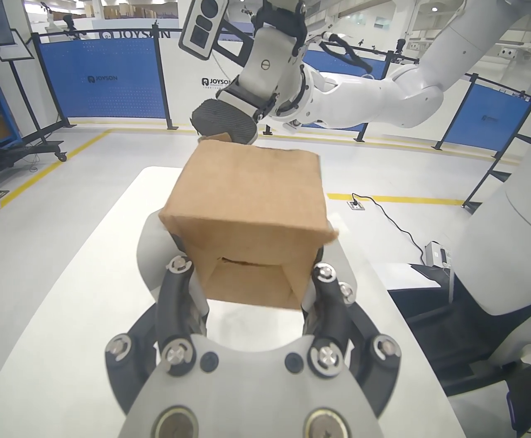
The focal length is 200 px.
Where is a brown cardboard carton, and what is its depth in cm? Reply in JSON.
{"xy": [246, 210], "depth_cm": 8.8}
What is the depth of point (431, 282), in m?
0.689
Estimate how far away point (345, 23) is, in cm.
388.2
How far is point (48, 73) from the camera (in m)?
2.286
